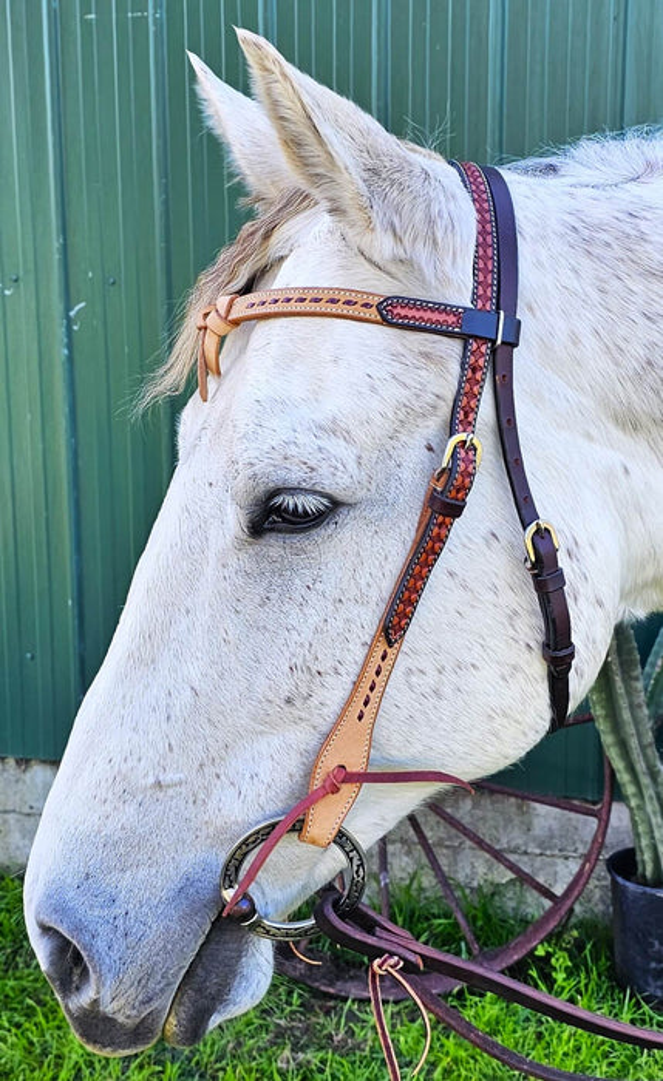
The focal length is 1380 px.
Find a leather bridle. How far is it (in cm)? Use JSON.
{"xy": [439, 496], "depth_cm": 88.0}
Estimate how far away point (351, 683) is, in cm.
90.1
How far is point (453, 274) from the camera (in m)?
0.910
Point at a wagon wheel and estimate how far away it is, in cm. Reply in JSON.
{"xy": [487, 955], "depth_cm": 163.2}
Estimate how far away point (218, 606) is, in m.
0.898
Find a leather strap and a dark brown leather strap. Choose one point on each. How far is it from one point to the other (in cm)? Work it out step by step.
Leather strap: at (421, 548), depth: about 88.8 cm
Dark brown leather strap: at (516, 471), depth: about 90.0 cm
Gap in the image plane: about 8.1 cm
Depth gap = 90.0 - 88.8 = 1.2 cm
Total distance = sqrt(gap in the image plane^2 + depth gap^2) = sqrt(8.1^2 + 1.2^2) = 8.2 cm
